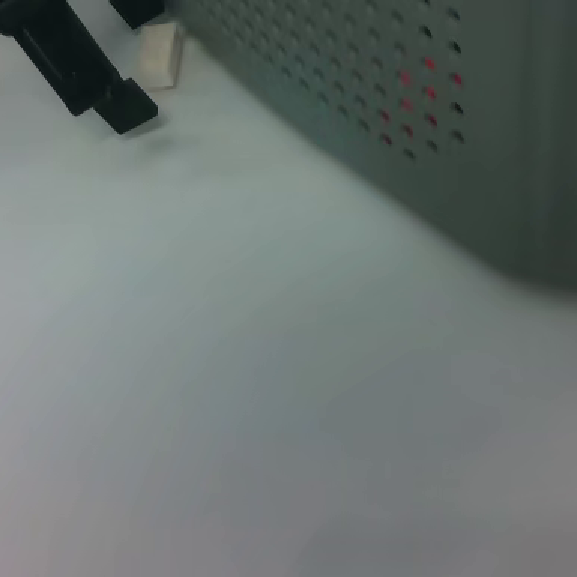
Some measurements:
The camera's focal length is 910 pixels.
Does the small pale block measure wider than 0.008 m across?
yes
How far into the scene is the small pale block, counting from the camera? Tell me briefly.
Roughly 0.389 m from the viewpoint.
